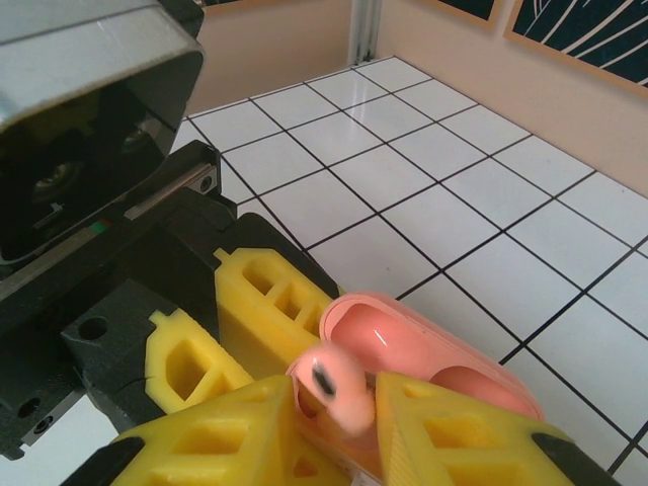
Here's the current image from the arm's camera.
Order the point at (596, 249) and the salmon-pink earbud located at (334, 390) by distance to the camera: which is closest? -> The salmon-pink earbud located at (334, 390) sits closer.
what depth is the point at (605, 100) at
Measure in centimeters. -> The point at (605, 100) sits about 48.6 cm away.
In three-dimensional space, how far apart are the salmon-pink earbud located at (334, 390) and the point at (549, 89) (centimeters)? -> 59.5 cm or so.
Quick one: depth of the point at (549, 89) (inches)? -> Estimated at 21.1 in.
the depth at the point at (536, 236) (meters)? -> The point at (536, 236) sits about 0.442 m away.
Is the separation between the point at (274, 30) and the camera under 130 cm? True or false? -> true
